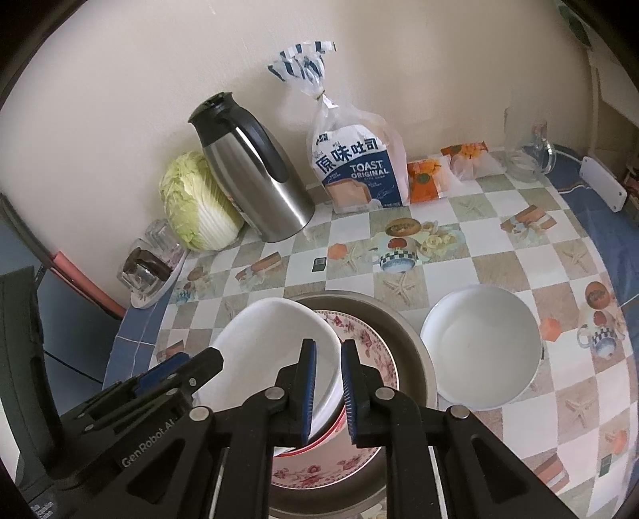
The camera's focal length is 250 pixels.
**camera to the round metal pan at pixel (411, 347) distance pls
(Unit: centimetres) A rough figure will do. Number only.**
20

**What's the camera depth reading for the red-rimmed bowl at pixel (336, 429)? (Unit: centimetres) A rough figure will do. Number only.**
14

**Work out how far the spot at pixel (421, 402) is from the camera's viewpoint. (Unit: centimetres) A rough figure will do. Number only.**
16

